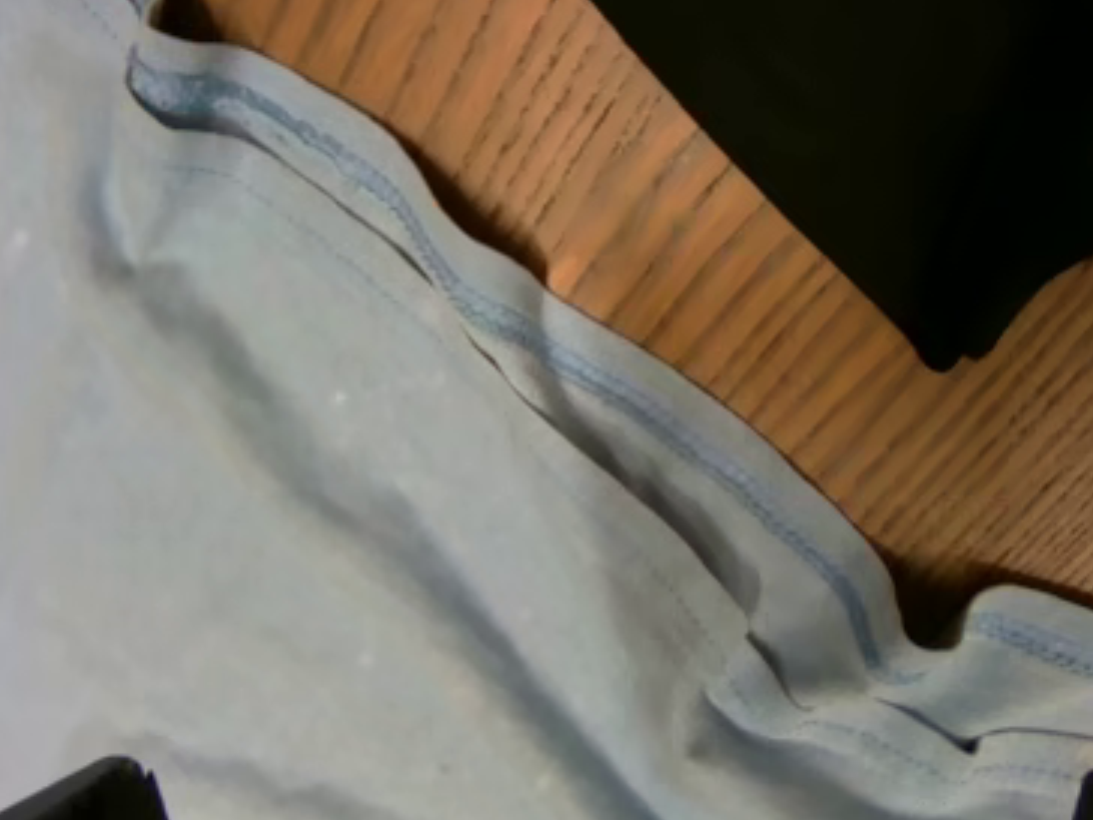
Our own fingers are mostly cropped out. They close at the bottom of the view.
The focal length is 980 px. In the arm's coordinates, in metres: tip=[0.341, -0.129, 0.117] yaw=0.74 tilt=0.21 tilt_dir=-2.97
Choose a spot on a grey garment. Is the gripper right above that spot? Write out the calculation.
Grey garment: at (175, 476)
Going straight down, the gripper lands at: (718, 440)
Offset right in the picture ≈ -0.134 m
Offset up in the picture ≈ -0.017 m
Picture right, in the arm's axes = (cos(yaw), sin(yaw)) = (cos(0.74), sin(0.74)) = (0.738, 0.674)
Picture up, in the arm's axes = (-sin(yaw), cos(yaw)) = (-0.674, 0.738)
Move = offset right · picture right + offset up · picture up = -0.134 · (0.738, 0.674) + (-0.017) · (-0.674, 0.738) = (-0.087, -0.103) m
New position = tip + move = (0.341, -0.129) + (-0.087, -0.103) = (0.254, -0.232) m
Distance to move = √((-0.087)² + (-0.103)²) = 0.135 m
Lined up (within 0.02 m)? 0.135 ≥ 0.02, so no
